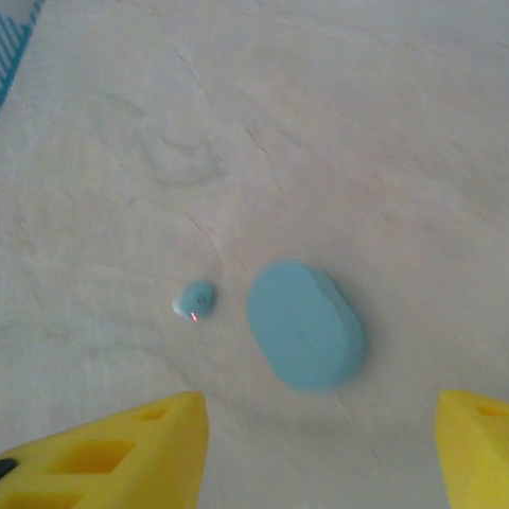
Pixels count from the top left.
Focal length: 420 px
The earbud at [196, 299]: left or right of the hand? left
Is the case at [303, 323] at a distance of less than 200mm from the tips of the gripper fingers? Yes
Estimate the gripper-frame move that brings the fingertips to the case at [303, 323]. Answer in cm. 0.6 to the left, 3.0 down, 7.6 forward
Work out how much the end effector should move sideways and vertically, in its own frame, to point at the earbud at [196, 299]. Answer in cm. 6.5 to the left, 4.8 down
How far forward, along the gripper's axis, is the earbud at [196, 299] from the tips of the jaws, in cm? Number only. 12.3
